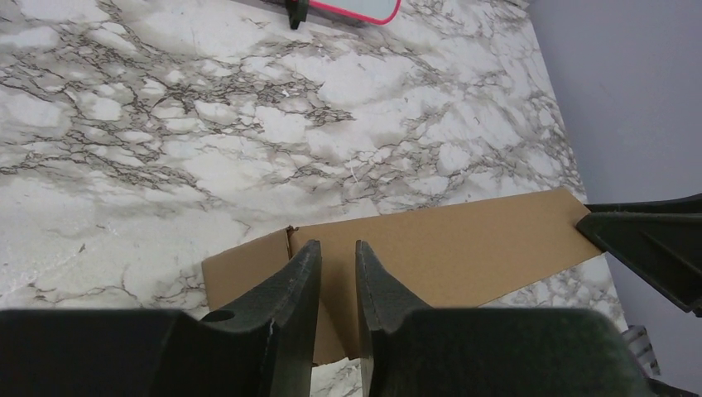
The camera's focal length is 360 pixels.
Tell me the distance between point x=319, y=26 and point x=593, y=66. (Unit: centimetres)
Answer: 62 centimetres or so.
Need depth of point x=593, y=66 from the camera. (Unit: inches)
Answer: 29 inches, roughly.
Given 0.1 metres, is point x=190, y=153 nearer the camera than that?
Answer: no
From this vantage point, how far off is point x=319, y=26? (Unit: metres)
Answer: The camera is 0.45 metres from point x=319, y=26.
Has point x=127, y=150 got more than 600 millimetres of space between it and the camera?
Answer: no
